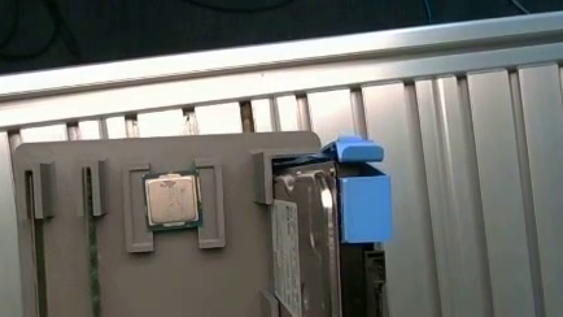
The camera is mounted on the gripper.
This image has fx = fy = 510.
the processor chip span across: 0.03 meters.
